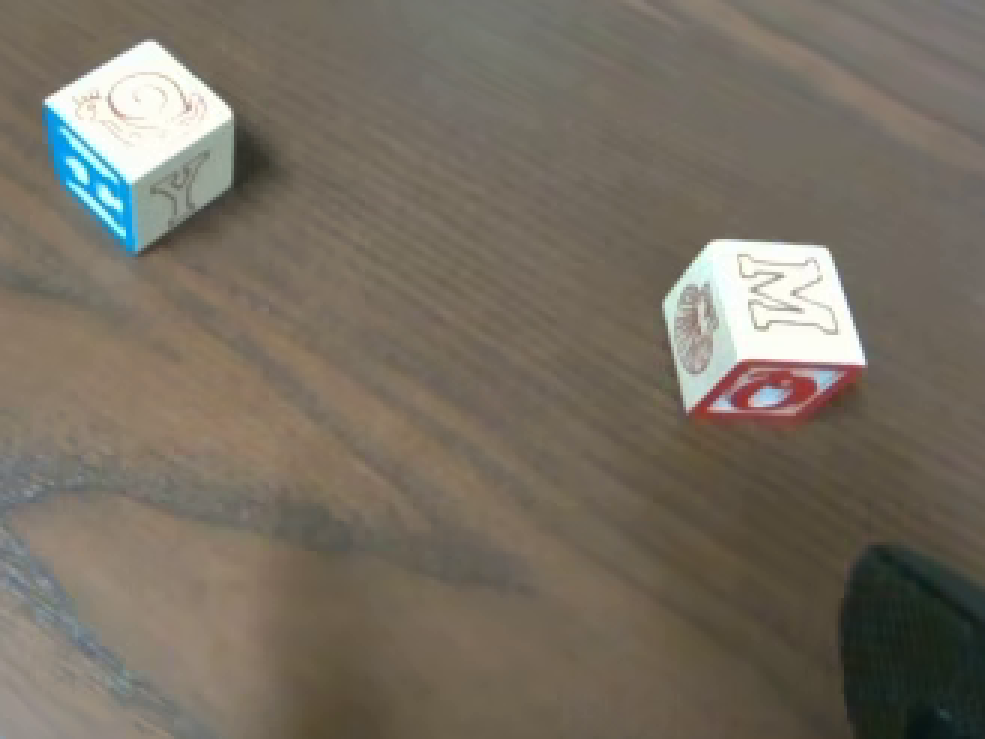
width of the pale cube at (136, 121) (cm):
4.0
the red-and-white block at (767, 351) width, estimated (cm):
3.9
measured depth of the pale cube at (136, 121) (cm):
21.0
